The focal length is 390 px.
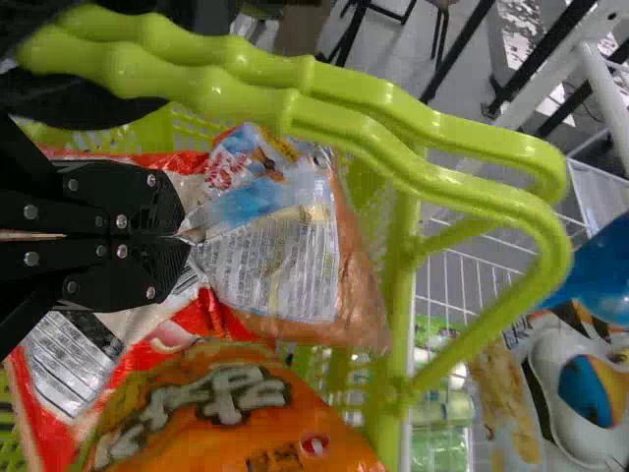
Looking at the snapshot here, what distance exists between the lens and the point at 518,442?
0.35 meters

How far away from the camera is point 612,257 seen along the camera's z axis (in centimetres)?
33.2

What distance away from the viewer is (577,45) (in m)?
0.28

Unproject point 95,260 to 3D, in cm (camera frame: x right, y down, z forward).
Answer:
(-6.8, 0.8, 11.7)

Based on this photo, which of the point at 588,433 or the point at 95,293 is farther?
the point at 588,433

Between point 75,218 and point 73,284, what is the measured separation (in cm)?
1.9

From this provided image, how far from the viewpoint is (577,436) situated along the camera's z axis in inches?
12.12

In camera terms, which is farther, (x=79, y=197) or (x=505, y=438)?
(x=505, y=438)

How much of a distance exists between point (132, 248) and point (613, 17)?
0.35 metres

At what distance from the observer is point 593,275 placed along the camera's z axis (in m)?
0.34

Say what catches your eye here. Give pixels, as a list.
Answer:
- blue-and-white printed bag (280, 247)
- lime-green plastic basket (398, 266)

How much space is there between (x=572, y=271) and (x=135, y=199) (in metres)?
0.39

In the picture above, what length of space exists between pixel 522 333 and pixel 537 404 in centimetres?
6.4

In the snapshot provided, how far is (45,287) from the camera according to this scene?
0.10 m

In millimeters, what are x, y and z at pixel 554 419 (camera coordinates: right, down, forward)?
(200, 158, 325)

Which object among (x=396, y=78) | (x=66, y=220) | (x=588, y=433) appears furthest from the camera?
(x=396, y=78)

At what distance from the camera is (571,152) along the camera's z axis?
1.97 metres

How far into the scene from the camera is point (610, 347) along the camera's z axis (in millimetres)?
311
